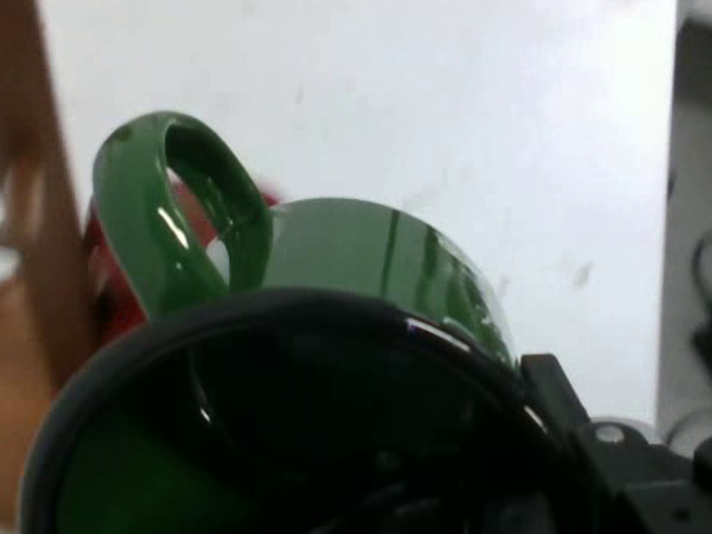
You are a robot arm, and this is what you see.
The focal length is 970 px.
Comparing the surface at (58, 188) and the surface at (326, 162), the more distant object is the surface at (326, 162).
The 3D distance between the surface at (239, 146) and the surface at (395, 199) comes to 88mm.
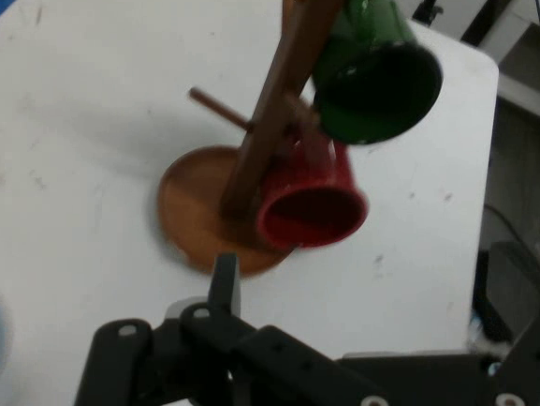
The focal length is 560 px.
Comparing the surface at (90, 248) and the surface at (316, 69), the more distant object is the surface at (90, 248).
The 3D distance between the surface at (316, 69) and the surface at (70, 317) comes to 278mm.
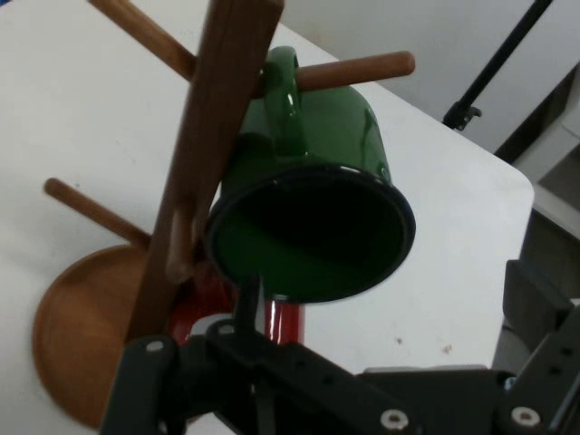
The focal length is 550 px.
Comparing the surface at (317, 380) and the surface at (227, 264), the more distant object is the surface at (227, 264).
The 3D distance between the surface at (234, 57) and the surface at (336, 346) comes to 295mm.
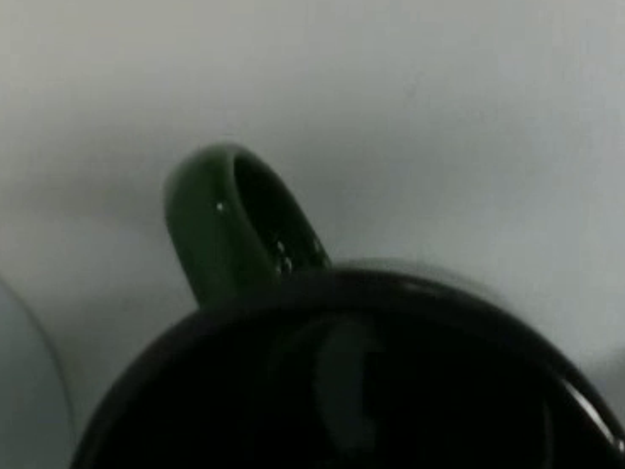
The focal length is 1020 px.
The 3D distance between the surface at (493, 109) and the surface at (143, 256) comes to 76mm.
